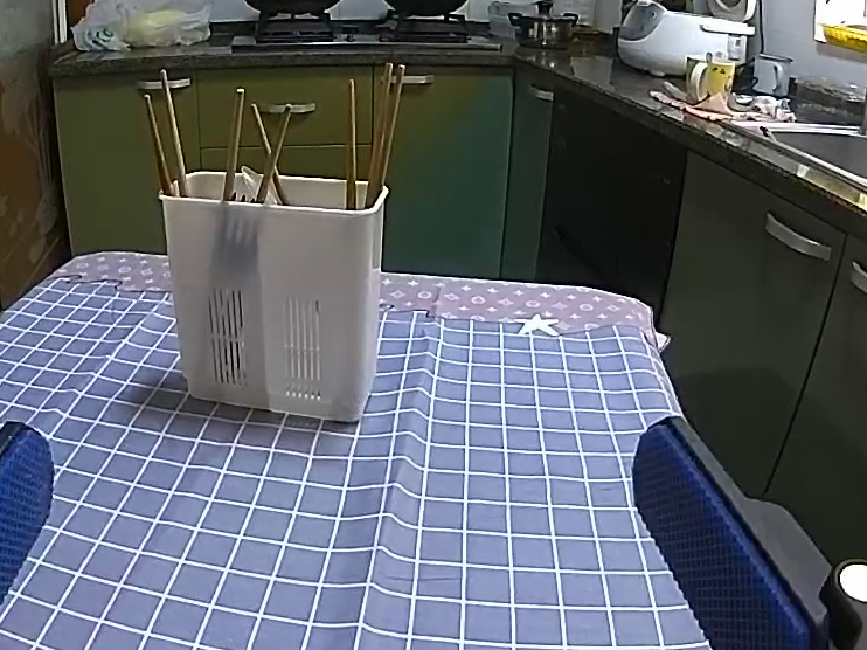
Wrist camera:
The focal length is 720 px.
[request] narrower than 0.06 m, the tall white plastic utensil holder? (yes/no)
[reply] No
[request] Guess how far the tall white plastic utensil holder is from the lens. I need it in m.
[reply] 0.461
